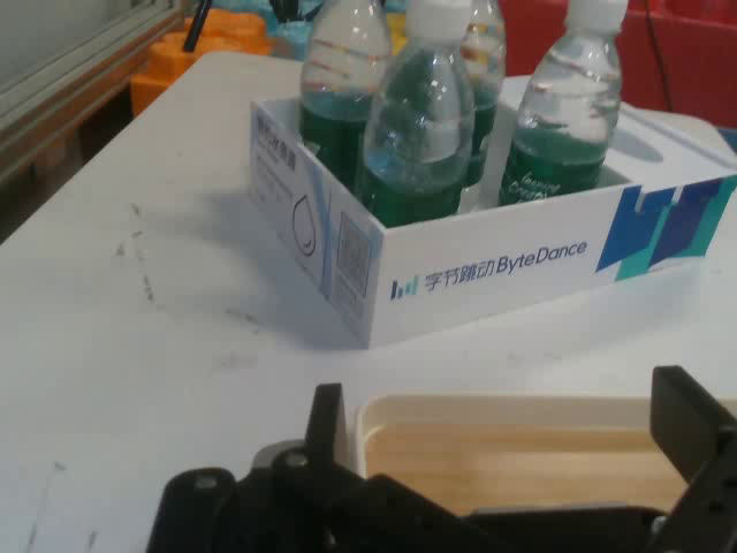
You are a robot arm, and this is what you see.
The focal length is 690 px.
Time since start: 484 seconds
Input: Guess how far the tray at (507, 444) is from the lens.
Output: roughly 345 mm
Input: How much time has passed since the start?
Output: 484 seconds
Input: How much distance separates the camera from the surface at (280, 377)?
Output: roughly 383 mm
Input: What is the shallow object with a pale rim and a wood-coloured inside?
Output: It is a tray.
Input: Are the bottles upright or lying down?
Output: Upright
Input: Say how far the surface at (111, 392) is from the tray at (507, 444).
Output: roughly 202 mm
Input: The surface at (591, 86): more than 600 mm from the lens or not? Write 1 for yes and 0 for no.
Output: 0
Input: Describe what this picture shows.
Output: A black gripper is over a shallow tray on a white table, with a white ByteDance box holding clear bottles with green labels behind it.
